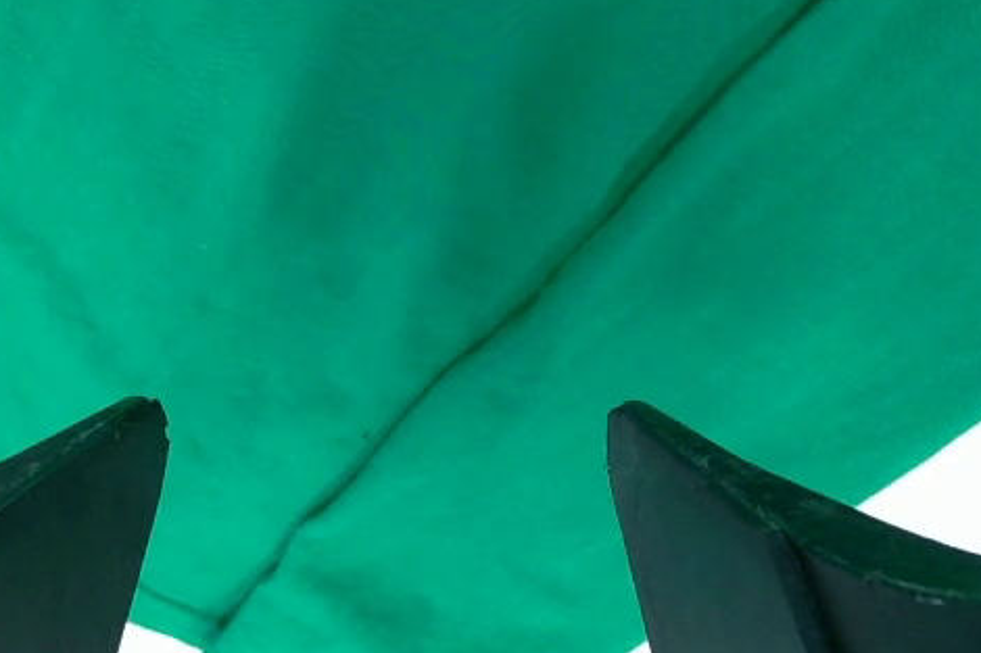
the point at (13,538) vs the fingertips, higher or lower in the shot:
lower
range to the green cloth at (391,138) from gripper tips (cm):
5
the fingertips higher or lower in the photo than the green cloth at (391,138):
lower
